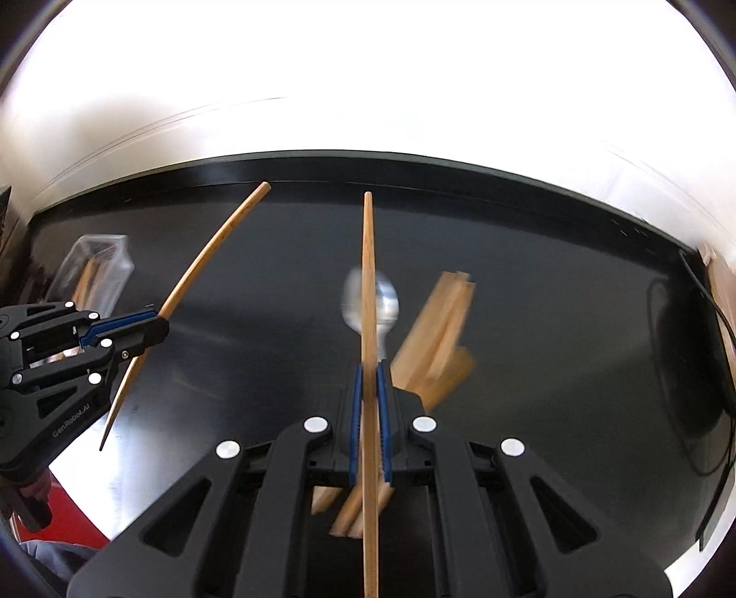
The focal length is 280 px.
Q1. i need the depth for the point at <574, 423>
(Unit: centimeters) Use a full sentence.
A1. In this image, the depth of the point at <574, 423> is roughly 16.5 centimeters.

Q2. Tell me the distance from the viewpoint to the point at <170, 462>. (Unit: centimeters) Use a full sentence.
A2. From the lens, the point at <170, 462> is about 15.8 centimeters away.

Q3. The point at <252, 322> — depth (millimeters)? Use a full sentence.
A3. The point at <252, 322> sits 220 millimeters from the camera.

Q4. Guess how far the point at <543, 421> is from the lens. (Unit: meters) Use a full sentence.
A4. In camera coordinates, the point at <543, 421> has a depth of 0.170 meters.

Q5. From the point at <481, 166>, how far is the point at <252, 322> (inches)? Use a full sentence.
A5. From the point at <481, 166> to the point at <252, 322> it is 11.0 inches.

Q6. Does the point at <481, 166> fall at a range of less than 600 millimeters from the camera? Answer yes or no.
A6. Yes.

